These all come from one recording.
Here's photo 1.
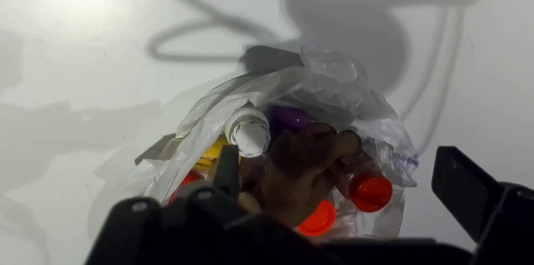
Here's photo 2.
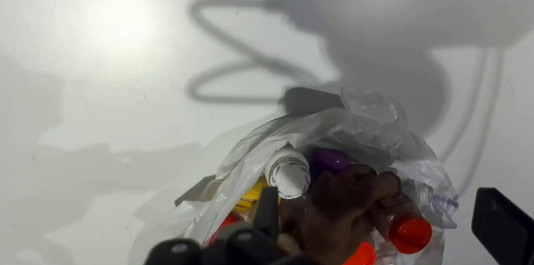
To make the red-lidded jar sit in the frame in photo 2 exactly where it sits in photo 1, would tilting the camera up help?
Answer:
no
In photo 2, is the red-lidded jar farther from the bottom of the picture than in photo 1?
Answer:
no
